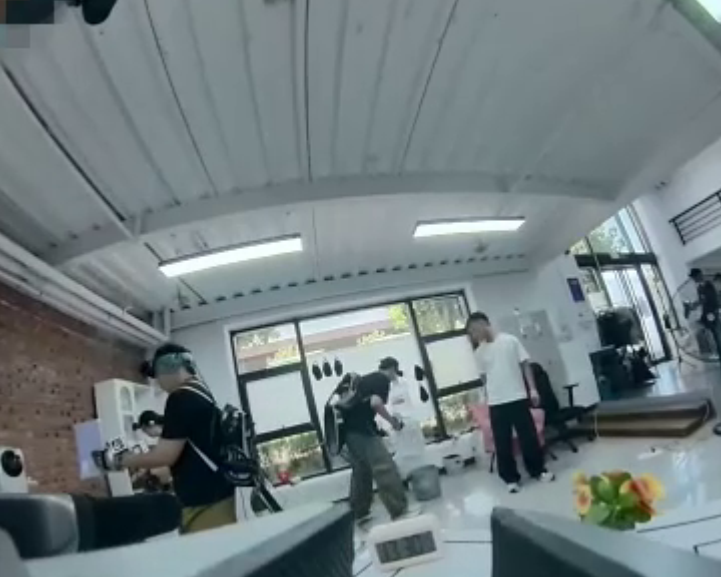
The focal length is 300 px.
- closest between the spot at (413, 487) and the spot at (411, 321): the spot at (413, 487)
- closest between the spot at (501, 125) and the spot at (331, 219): the spot at (501, 125)
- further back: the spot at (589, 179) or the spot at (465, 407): the spot at (465, 407)
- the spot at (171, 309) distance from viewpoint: 3.73 m
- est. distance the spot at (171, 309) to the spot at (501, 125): 4.06 m
